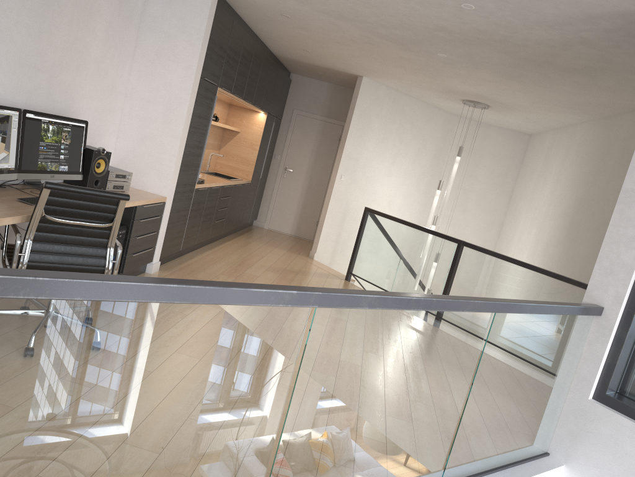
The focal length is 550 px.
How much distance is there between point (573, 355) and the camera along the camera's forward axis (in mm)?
2958

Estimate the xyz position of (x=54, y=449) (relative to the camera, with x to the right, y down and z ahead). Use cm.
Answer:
(-62, 50, 130)

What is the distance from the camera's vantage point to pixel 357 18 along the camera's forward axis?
476cm

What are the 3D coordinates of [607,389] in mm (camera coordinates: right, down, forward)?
(1562, 814, 2963)

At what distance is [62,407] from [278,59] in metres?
7.58

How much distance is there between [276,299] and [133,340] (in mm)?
406

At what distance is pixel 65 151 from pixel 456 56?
11.5ft

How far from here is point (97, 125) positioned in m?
4.73

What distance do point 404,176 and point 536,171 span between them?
6.45 feet

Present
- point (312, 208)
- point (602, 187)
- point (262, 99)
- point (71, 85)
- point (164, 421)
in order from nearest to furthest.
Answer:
point (164, 421) → point (71, 85) → point (602, 187) → point (262, 99) → point (312, 208)

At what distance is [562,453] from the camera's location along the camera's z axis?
3064mm

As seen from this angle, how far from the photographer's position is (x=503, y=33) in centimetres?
408

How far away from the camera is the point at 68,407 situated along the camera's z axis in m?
1.29

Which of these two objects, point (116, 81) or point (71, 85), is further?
point (116, 81)

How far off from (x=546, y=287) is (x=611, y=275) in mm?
2343

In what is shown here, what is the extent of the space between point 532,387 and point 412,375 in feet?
3.30

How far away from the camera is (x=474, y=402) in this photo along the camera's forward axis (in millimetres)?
2448

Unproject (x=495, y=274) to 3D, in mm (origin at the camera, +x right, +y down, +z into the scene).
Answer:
(1828, 366, 5638)

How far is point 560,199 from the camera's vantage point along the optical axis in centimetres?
683

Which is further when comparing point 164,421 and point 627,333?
point 627,333

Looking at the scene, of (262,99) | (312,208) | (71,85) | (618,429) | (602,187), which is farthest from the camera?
(312,208)

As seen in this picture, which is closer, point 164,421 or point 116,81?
point 164,421

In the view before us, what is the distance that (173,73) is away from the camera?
4.99m
